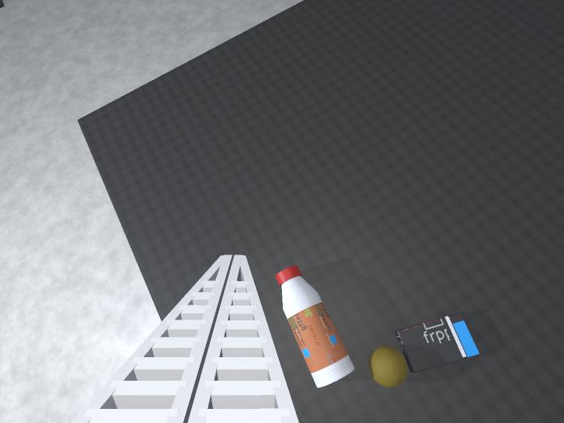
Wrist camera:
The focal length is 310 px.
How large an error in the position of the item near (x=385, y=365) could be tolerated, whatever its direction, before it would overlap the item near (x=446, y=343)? 0.005 m
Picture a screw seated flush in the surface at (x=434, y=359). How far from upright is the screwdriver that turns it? 0°
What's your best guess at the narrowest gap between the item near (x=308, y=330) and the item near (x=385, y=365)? 0.015 m
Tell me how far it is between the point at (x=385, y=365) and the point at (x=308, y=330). 0.084 m
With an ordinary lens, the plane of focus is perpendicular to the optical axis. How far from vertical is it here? 68°
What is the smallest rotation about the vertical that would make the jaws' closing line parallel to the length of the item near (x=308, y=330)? 65°
